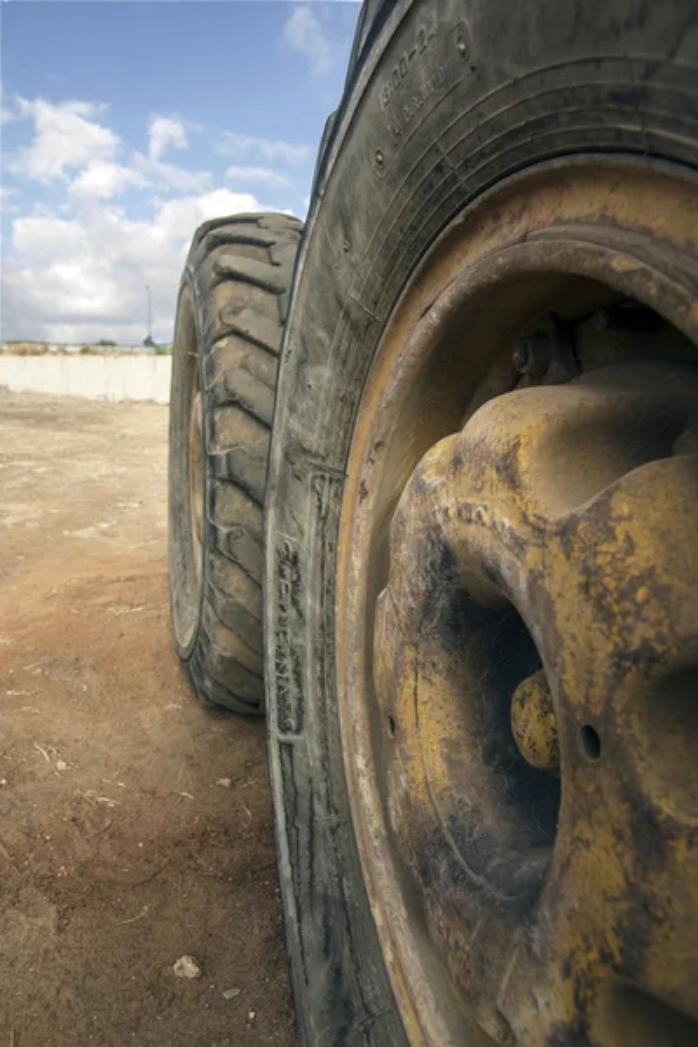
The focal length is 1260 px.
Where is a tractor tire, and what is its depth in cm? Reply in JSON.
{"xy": [225, 449], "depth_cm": 316.1}
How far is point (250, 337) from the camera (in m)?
3.30
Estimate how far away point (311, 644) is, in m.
2.56
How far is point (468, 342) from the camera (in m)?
2.20
